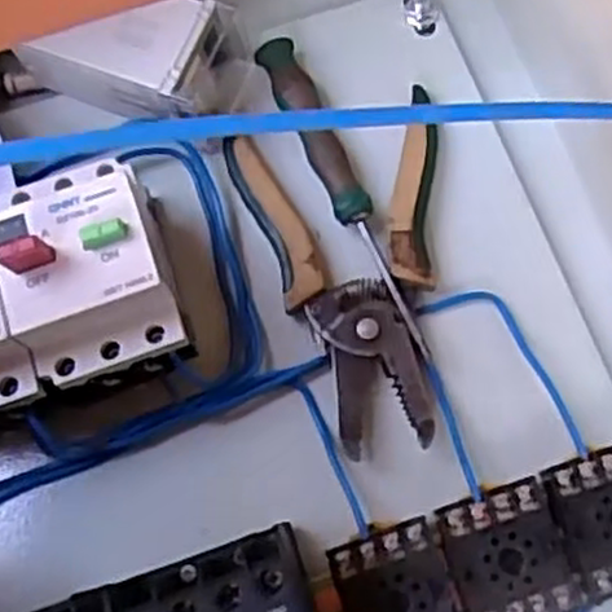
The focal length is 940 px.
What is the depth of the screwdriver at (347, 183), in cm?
40.5
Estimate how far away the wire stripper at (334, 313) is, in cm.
39.8
